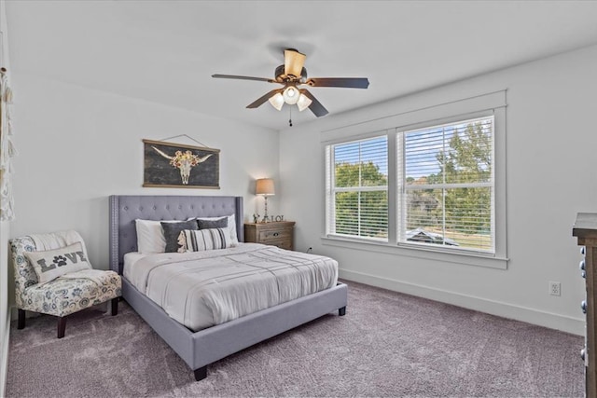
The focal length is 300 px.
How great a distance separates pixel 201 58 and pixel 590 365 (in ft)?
10.2

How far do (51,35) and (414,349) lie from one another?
3.85 m

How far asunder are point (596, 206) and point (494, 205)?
76 centimetres

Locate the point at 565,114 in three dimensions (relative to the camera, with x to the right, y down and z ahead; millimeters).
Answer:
(2416, -767, 2707)

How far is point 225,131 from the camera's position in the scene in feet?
15.7

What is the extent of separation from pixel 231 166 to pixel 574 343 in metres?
4.49

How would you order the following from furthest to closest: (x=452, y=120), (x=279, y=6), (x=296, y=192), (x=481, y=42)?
(x=296, y=192) > (x=452, y=120) > (x=481, y=42) > (x=279, y=6)

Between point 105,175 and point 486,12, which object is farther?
point 105,175

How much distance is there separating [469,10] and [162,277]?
3159 millimetres

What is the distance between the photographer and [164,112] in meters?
4.11

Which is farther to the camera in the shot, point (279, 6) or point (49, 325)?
point (49, 325)

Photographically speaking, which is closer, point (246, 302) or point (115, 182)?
point (246, 302)

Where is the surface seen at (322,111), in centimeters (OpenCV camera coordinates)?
(24, -89, 303)

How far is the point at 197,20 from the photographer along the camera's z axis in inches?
87.0

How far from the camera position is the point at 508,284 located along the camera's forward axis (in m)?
3.04

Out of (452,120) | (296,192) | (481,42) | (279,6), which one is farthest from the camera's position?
(296,192)

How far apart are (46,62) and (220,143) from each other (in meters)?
2.26

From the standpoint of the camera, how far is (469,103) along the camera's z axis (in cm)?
326

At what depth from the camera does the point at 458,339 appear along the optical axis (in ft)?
8.46

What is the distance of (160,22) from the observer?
7.31 feet

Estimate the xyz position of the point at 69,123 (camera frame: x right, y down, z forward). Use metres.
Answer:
(-2.57, -0.85, 3.37)

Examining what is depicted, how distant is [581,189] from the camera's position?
2.63 meters

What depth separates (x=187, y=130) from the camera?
436cm
